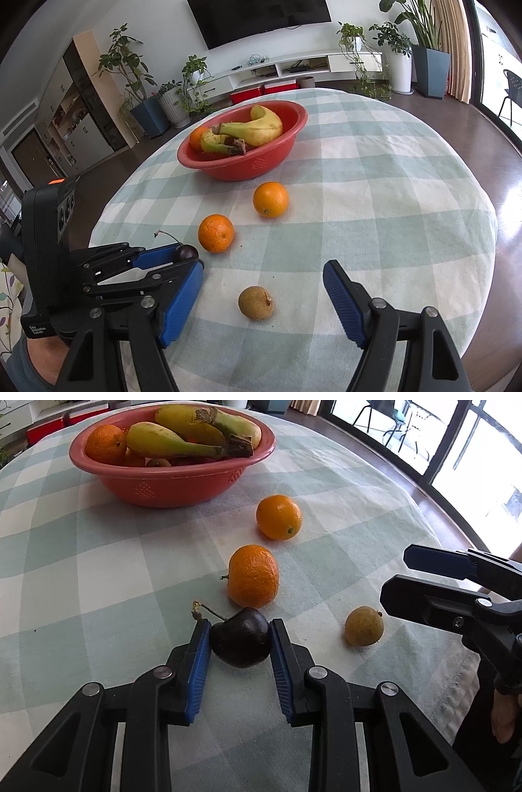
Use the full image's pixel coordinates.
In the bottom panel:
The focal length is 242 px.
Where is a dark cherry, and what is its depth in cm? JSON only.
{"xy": [241, 642], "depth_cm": 10.8}
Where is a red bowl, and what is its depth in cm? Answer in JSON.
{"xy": [171, 472], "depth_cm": 13.9}
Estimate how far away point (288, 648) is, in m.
0.096
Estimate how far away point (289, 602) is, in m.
0.162
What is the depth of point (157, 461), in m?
0.165
